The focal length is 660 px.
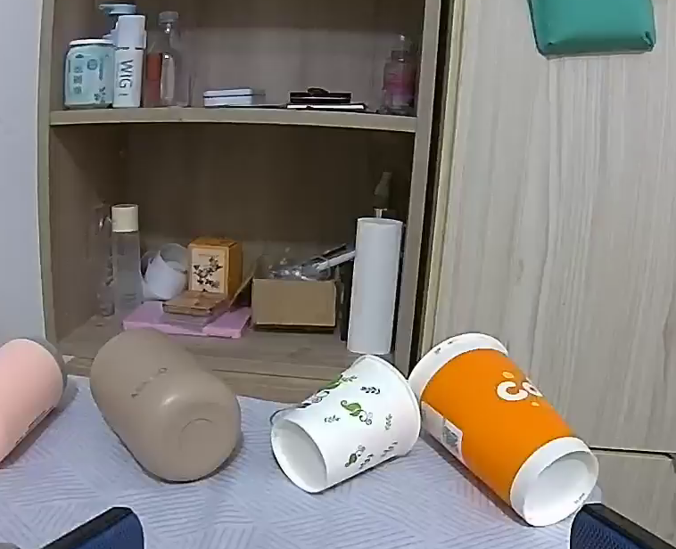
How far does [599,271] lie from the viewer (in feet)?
2.319

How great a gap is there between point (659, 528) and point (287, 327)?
59.6 centimetres

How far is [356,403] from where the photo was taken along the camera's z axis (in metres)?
0.411

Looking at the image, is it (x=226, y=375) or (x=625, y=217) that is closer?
(x=625, y=217)

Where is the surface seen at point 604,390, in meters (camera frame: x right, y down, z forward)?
(0.316, 0.132, 0.737)

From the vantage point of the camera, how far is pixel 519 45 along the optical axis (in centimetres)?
66.0

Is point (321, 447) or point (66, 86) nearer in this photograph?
point (321, 447)

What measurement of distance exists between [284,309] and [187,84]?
40.2cm

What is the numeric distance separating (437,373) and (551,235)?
317 millimetres

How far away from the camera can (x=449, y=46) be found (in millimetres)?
681

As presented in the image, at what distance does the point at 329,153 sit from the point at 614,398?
0.567m

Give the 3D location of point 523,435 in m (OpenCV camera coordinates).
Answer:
(0.113, 0.097, 0.388)

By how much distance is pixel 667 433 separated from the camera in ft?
2.438

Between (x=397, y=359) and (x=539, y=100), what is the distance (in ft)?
1.203

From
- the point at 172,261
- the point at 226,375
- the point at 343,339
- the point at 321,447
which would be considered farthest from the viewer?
the point at 172,261

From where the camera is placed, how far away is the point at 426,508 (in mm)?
397

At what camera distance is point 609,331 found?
2.364ft

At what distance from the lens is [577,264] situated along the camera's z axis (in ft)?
2.319

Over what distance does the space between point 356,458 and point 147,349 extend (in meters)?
0.153

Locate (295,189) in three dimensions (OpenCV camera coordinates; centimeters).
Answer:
(-6.7, -13.7, 105.9)

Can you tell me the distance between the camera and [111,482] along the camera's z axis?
39.9cm

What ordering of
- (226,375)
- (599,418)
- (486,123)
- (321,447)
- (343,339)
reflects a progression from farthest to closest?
1. (343,339)
2. (226,375)
3. (599,418)
4. (486,123)
5. (321,447)
